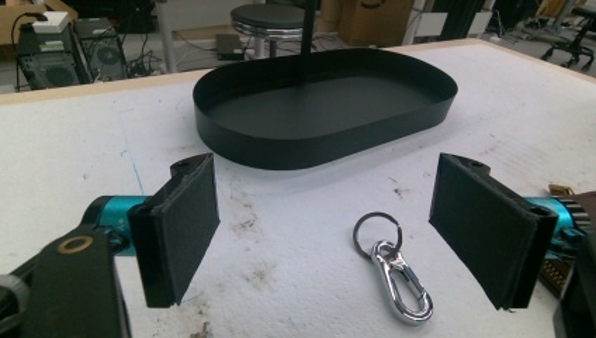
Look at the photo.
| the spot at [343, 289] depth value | 170 millimeters. |
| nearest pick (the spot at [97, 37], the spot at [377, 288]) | The spot at [377, 288]. |
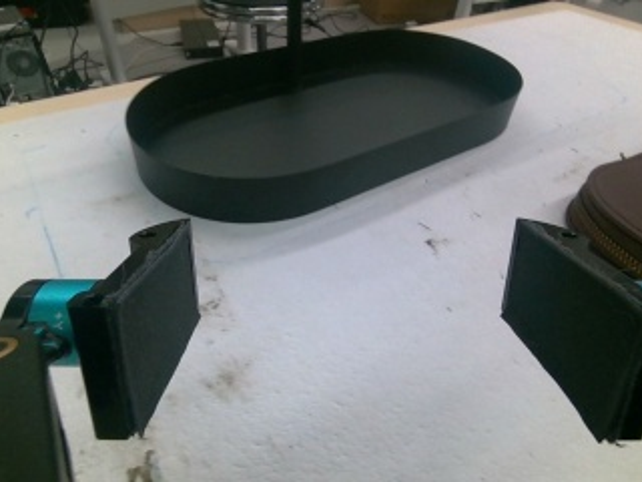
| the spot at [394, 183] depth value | 272 millimeters. |
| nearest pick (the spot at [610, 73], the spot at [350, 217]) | The spot at [350, 217]. |
